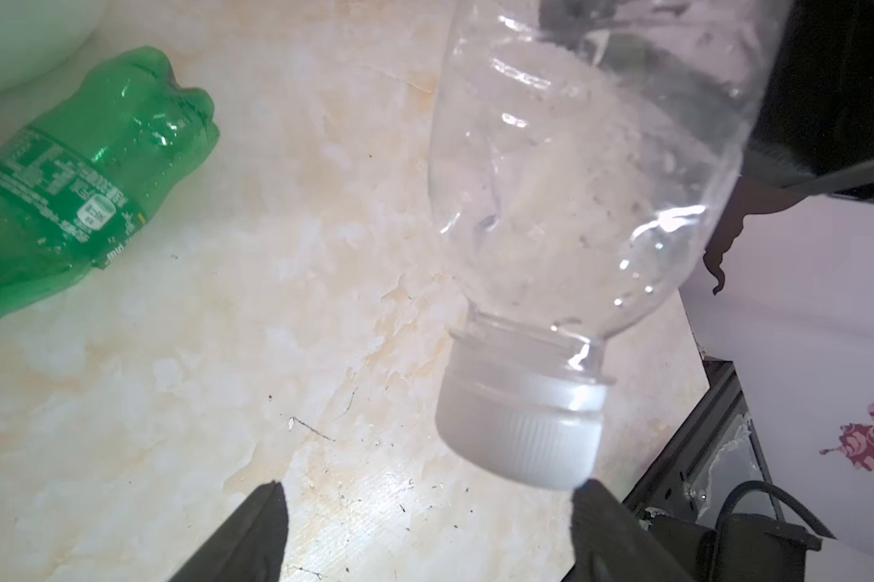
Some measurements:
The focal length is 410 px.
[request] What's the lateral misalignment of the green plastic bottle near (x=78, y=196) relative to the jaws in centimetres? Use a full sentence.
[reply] The off-center distance of the green plastic bottle from the gripper centerline is 15.1cm to the left.
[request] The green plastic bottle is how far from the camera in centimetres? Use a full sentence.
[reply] The scene depth at the green plastic bottle is 18.2cm.
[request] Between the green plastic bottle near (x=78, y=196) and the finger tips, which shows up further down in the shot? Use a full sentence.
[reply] The finger tips are further down in the shot.
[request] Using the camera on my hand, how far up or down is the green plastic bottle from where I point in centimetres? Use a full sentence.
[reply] In the gripper's frame, the green plastic bottle sits relative to its pointing line, up or down, at 3.4cm up.
